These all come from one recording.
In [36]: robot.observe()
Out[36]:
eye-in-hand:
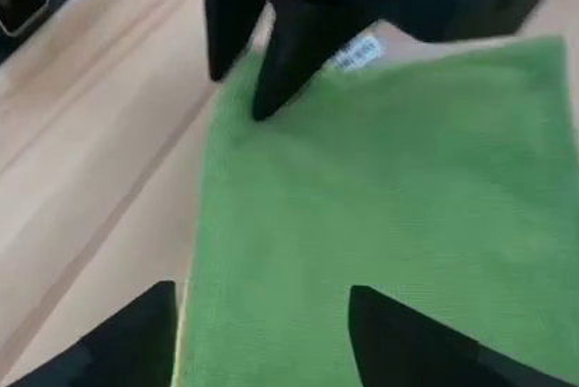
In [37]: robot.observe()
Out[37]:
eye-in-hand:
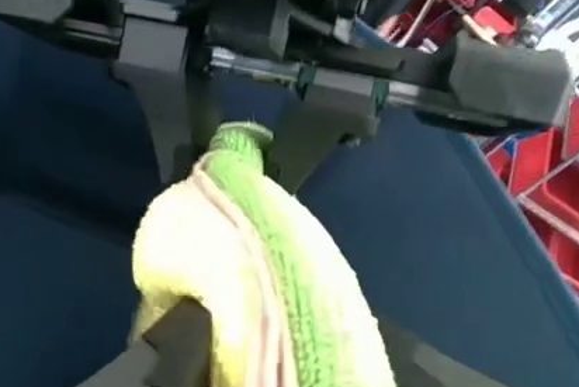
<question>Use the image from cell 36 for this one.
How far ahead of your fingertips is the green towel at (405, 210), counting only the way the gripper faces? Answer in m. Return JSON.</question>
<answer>{"estimate_m": 0.115}</answer>
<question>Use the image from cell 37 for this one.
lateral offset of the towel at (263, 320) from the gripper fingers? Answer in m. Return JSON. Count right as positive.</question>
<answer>{"right_m": -0.003}</answer>
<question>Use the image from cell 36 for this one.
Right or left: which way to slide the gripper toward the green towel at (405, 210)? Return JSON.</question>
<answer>{"estimate": "right"}</answer>
